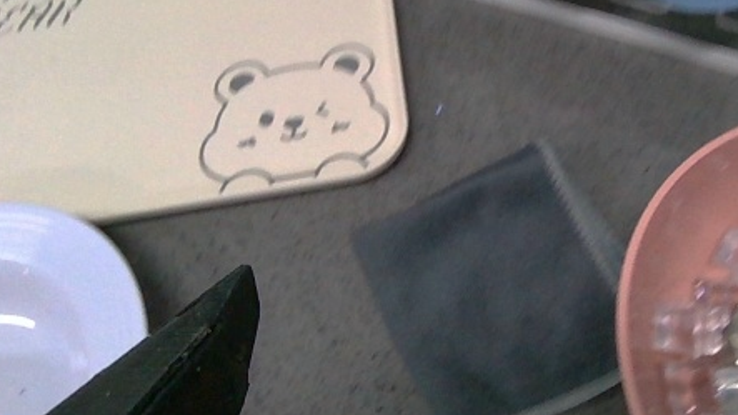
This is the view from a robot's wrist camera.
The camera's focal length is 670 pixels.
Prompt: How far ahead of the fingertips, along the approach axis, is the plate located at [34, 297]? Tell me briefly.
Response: The plate located at [34, 297]: 177 millimeters.

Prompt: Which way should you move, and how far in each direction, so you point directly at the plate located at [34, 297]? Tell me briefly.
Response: Just 231 millimeters to the left and 175 millimeters down.

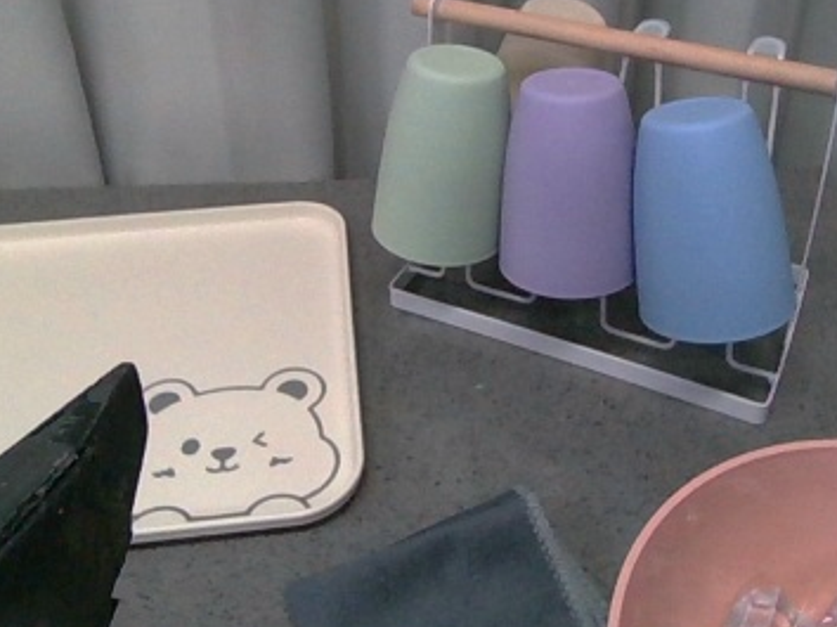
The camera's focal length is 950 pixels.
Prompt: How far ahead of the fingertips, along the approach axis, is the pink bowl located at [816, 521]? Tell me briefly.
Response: The pink bowl: 175 millimeters.

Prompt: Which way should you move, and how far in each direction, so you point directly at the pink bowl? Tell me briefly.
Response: Just 140 millimeters to the right and 231 millimeters down.

